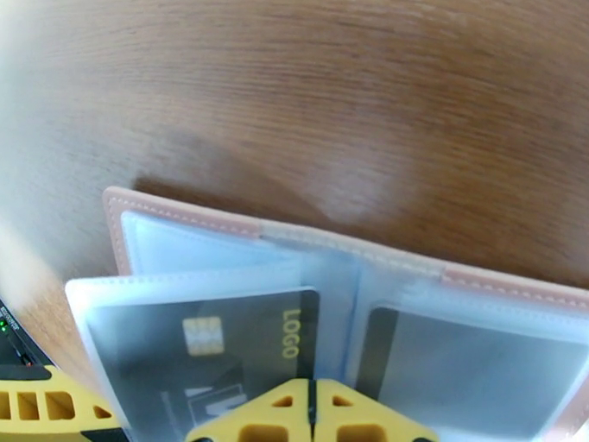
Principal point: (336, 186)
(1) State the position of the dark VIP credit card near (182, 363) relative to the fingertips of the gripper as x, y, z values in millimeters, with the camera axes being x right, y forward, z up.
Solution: (-34, -18, 13)
